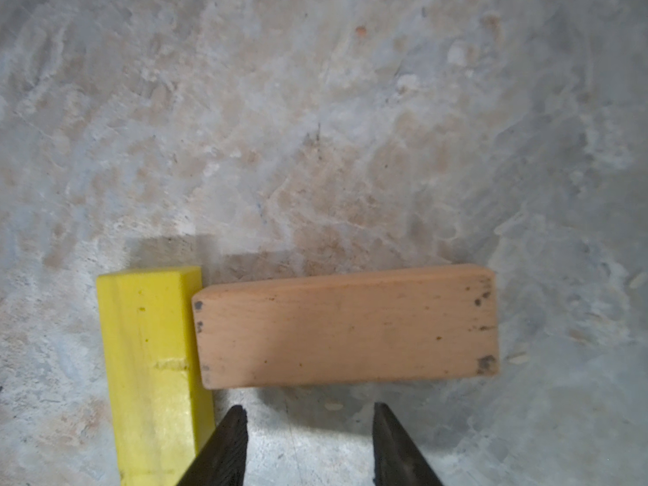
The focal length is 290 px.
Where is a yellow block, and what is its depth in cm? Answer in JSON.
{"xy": [153, 370], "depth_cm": 9.6}
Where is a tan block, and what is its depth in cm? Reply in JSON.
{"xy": [347, 329], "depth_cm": 8.8}
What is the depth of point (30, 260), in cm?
11.4
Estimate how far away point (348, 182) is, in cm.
9.9
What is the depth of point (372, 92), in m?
0.096
